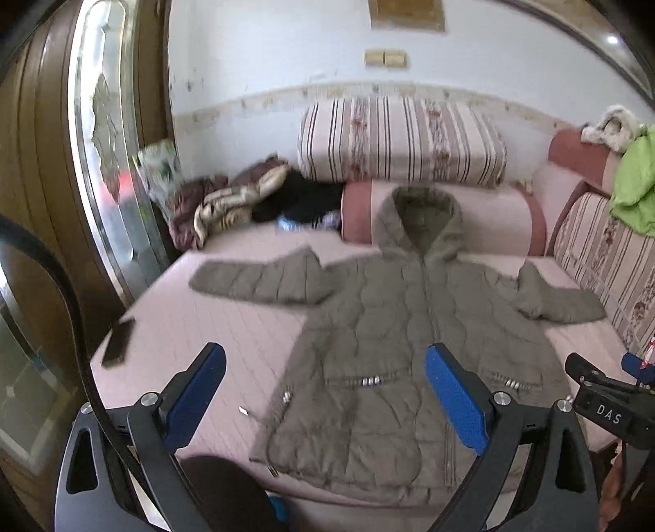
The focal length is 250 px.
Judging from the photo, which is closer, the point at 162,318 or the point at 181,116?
the point at 162,318

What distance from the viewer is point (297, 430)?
0.946ft

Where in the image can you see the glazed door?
(110, 172)

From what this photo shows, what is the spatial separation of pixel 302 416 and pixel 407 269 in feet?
1.59

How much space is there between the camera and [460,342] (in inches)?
17.11

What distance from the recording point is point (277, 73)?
2.783 ft

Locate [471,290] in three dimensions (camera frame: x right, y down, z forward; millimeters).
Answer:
(389, 47, 588)

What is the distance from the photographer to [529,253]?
2.675 feet

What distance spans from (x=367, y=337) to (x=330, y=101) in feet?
3.12

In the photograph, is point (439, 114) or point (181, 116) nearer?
point (439, 114)

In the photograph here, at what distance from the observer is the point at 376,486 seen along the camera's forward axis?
8.93 inches

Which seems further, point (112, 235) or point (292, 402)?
point (112, 235)

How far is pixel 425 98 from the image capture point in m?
0.83

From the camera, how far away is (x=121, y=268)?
805 millimetres

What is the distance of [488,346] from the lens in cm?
41.3

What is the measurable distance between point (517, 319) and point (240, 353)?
630mm

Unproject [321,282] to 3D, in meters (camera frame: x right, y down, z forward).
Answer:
(-0.010, 0.024, 0.585)

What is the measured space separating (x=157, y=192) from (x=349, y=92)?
37.10 inches
